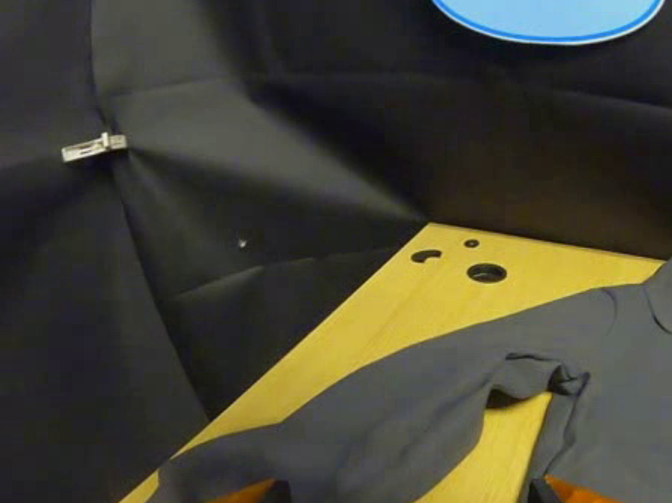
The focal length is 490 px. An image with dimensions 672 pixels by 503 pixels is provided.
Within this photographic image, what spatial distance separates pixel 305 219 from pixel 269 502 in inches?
26.21

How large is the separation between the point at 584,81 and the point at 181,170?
22.77 inches

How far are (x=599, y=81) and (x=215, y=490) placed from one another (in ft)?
1.980

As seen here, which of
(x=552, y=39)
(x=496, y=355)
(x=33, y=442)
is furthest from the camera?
(x=33, y=442)

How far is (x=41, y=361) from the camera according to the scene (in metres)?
0.598

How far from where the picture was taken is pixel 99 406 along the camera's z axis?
2.165 feet

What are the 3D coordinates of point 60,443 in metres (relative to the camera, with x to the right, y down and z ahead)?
(-0.445, 0.326, 0.609)

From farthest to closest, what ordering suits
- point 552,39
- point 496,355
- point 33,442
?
point 33,442, point 552,39, point 496,355

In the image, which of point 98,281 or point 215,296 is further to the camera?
point 215,296

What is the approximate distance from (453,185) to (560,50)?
28.2cm

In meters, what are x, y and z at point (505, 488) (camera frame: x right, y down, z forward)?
(0.120, 0.200, 0.299)

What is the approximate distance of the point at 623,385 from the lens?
1.206 feet

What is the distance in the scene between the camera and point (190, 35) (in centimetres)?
65.9

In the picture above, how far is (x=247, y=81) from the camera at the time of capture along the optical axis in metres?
0.714

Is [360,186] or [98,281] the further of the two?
[360,186]

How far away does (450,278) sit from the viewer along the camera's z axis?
24.94 inches

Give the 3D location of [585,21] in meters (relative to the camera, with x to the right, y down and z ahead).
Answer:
(0.265, -0.300, 0.429)

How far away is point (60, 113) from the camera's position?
0.582 meters

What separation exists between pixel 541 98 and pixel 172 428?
800 millimetres

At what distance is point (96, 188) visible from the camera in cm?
64.4

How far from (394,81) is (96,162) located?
444 millimetres

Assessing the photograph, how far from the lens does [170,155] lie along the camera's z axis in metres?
0.696

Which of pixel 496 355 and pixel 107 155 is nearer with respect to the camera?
pixel 496 355
